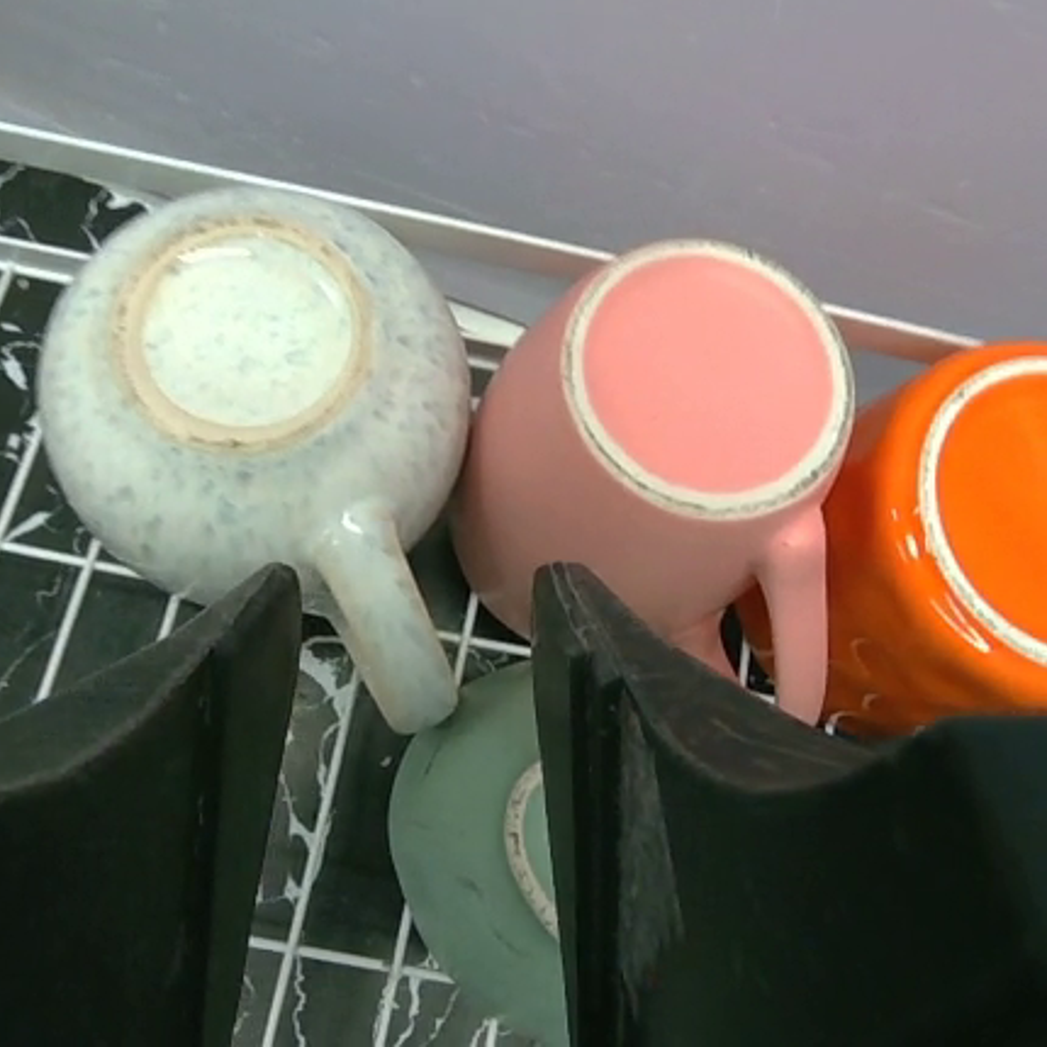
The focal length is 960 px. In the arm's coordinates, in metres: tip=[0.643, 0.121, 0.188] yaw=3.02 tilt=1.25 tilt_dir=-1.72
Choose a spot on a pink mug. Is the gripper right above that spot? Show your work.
Pink mug: at (665, 424)
Going straight down, the gripper lands at: (404, 643)
Offset right in the image ≈ 0.045 m
Offset up in the image ≈ 0.033 m
Image right, in the arm's axes = (cos(yaw), sin(yaw)) = (cos(3.02), sin(3.02)) = (-0.993, 0.121)
Image up, in the arm's axes = (-sin(yaw), cos(yaw)) = (-0.121, -0.993)
Move = offset right × image right + offset up × image up = 0.045 × (-0.993, 0.121) + 0.033 × (-0.121, -0.993) = (-0.049, -0.027) m
Goal = tip + move = (0.643, 0.121) + (-0.049, -0.027) = (0.594, 0.094) m
Length of the move = √((-0.049)² + (-0.027)²) = 0.056 m
Lined up (within 0.02 m)? 0.056 ≥ 0.02, so no
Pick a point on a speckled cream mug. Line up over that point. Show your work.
Speckled cream mug: at (254, 390)
Going straight down, the gripper lands at: (404, 643)
Offset right in the image ≈ -0.031 m
Offset up in the image ≈ 0.044 m
Image right, in the arm's axes = (cos(yaw), sin(yaw)) = (cos(3.02), sin(3.02)) = (-0.993, 0.121)
Image up, in the arm's axes = (-sin(yaw), cos(yaw)) = (-0.121, -0.993)
Move = offset right × image right + offset up × image up = -0.031 × (-0.993, 0.121) + 0.044 × (-0.121, -0.993) = (0.025, -0.047) m
Goal = tip + move = (0.643, 0.121) + (0.025, -0.047) = (0.668, 0.074) m
Length of the move = √(0.025² + (-0.047)²) = 0.053 m
Lined up before moving (within 0.02 m)? 0.053 ≥ 0.02, so no
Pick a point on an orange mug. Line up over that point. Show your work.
Orange mug: at (1033, 558)
Going straight down, the gripper lands at: (404, 643)
Offset right in the image ≈ 0.128 m
Offset up in the image ≈ 0.015 m
Image right, in the arm's axes = (cos(yaw), sin(yaw)) = (cos(3.02), sin(3.02)) = (-0.993, 0.121)
Image up, in the arm's axes = (-sin(yaw), cos(yaw)) = (-0.121, -0.993)
Move = offset right × image right + offset up × image up = 0.128 × (-0.993, 0.121) + 0.015 × (-0.121, -0.993) = (-0.129, 0.001) m
Goal = tip + move = (0.643, 0.121) + (-0.129, 0.001) = (0.514, 0.122) m
Length of the move = √((-0.129)² + 0.001²) = 0.129 m
Lined up before moving (within 0.02 m)? 0.129 ≥ 0.02, so no
